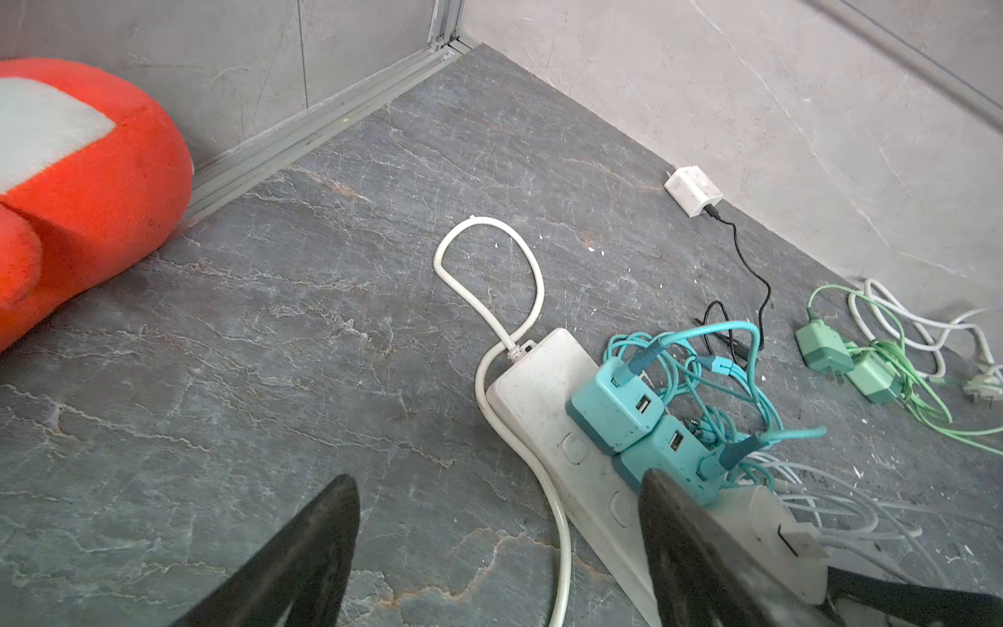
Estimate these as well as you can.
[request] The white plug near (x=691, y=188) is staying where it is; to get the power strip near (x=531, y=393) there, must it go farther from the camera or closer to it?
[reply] Farther.
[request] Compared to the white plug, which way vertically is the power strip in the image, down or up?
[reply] Down.
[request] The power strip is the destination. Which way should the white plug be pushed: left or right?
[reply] Left.
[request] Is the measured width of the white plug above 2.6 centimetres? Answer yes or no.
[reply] Yes.
